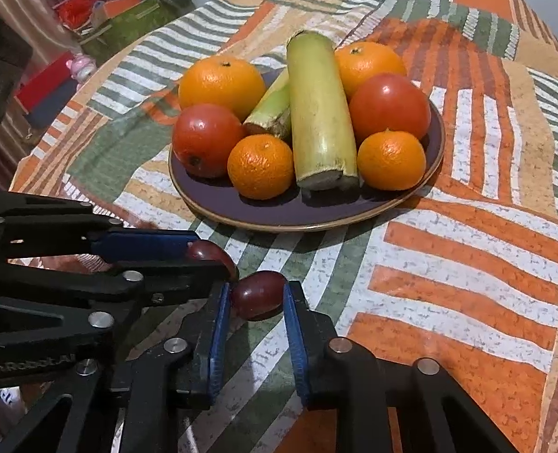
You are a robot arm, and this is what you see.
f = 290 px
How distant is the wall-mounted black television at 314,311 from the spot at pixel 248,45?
No wall-mounted black television in view
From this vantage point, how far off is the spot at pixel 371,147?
131 mm
